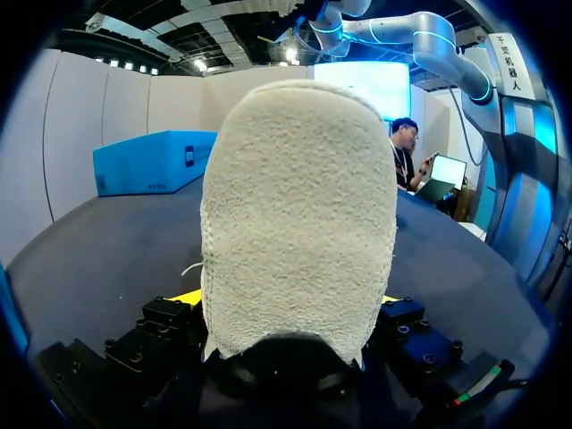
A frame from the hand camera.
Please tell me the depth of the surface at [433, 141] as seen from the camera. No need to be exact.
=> roughly 6 ft
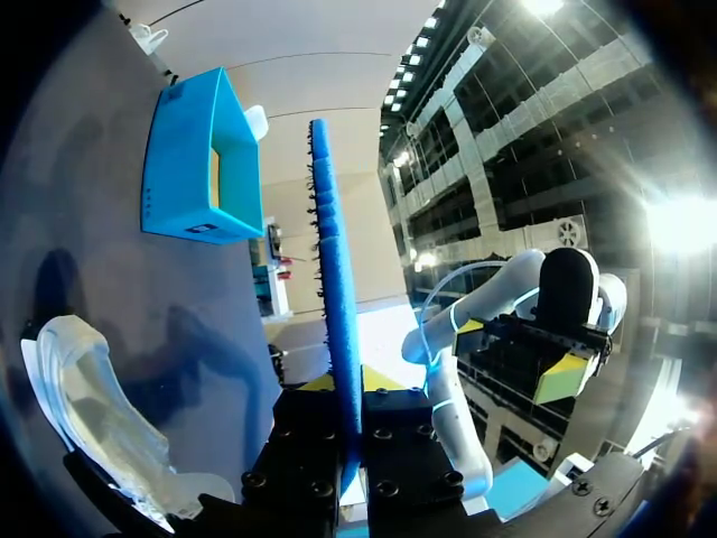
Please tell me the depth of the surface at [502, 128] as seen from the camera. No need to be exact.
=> roughly 10 ft
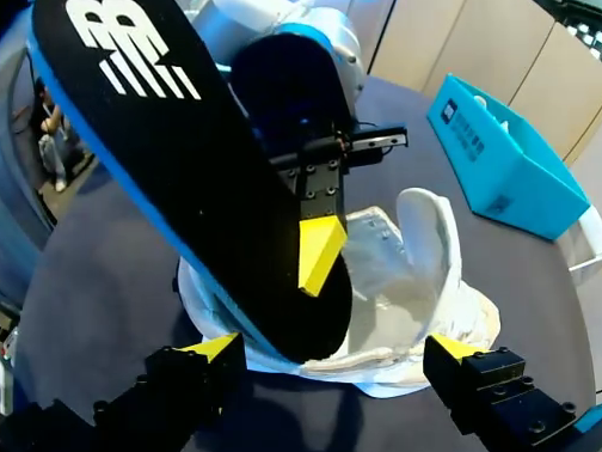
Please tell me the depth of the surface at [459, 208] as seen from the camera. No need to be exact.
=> roughly 1 ft
